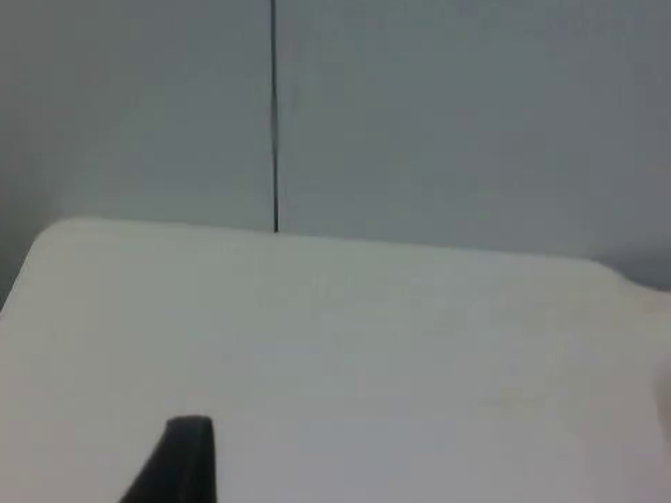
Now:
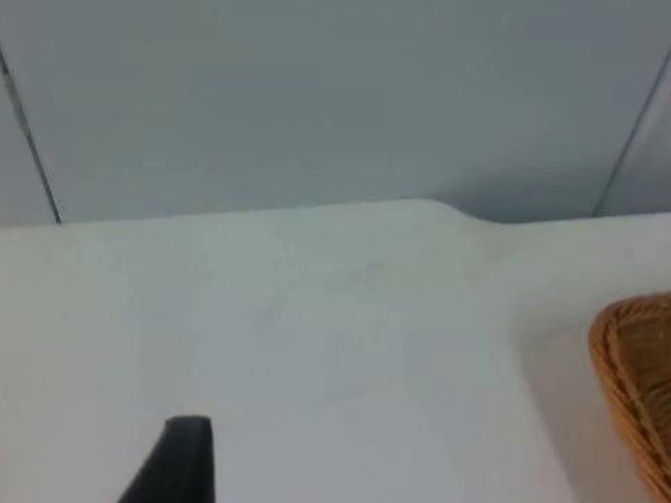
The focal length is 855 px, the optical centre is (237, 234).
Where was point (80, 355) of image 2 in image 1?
[288, 327]
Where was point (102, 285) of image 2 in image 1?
[310, 281]
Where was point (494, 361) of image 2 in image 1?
[639, 391]
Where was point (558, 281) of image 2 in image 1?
out of view
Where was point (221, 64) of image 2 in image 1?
[442, 112]
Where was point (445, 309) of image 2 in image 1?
[599, 345]
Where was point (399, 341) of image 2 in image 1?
[556, 363]
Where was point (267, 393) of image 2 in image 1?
[438, 380]
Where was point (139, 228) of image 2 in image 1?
[342, 244]
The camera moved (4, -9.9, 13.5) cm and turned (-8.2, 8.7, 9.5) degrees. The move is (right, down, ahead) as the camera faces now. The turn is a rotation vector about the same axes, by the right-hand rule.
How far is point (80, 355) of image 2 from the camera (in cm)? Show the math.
Same point in image 1: (288, 327)
Lens distortion: small
With the camera's turn undone = (288, 327) rotated by (8.2, -8.7, -9.5) degrees = (163, 206)
Shift in y = 206 - 355 = -149 px
Pixels from centre = 206 - 234 = -28 px
Depth = (focal length * move down - pixels from centre * move ahead) / shift = (855 * (-9.9) - (-28) * 13.5) / (-149) = (-8464.5 - (-378)) / (-149) = -8086.5 / (-149) = 54.3 cm
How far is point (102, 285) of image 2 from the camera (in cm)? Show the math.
Same point in image 1: (310, 281)
Lens distortion: small
With the camera's turn undone = (310, 281) rotated by (8.2, -8.7, -9.5) degrees = (177, 157)
Shift in y = 157 - 285 = -128 px
Pixels from centre = 157 - 234 = -77 px
Depth = (focal length * move down - pixels from centre * move ahead) / shift = (855 * (-9.9) - (-77) * 13.5) / (-128) = (-8464.5 - (-1039.5)) / (-128) = -7425 / (-128) = 58.0 cm
